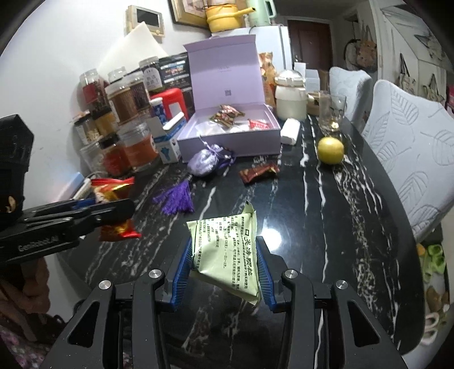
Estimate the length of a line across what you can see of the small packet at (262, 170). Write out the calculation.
Real span ≈ 7.0 cm
Edges: (241, 178), (277, 166)
Span in the image = sqrt((277 - 241)^2 + (178 - 166)^2) = 38 px
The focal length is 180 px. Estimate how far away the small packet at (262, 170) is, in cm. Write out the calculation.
Distance from the camera = focal length * real span / span in the image = 180 * 7.0 / 38 = 33.2 cm
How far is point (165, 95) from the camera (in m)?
0.396
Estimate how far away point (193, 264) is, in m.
0.101
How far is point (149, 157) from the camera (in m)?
0.391
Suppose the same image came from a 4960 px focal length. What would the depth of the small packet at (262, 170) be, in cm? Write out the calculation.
Distance from the camera = focal length * real span / span in the image = 4960 * 7.0 / 38 = 913.7 cm
